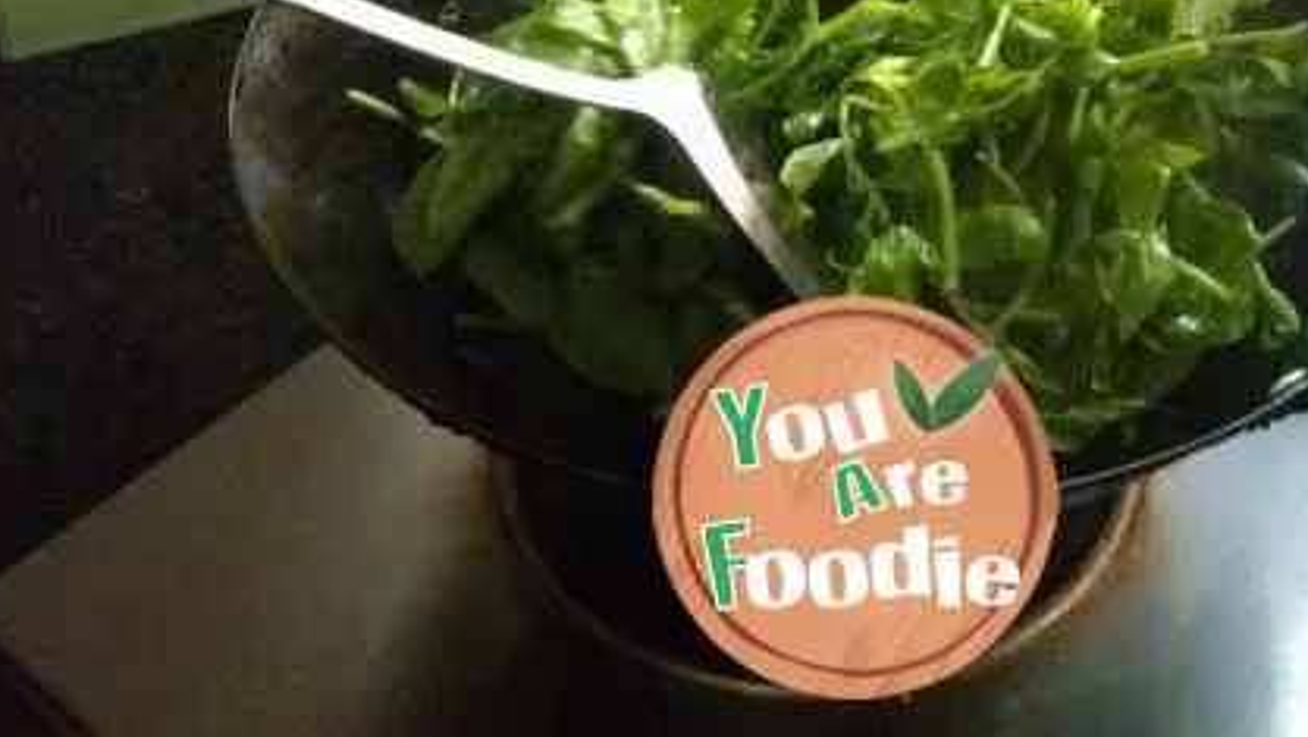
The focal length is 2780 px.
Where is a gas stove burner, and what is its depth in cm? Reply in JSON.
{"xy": [660, 625], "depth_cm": 78.3}
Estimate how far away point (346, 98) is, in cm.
76.9
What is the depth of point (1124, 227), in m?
0.709
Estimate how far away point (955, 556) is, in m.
0.642
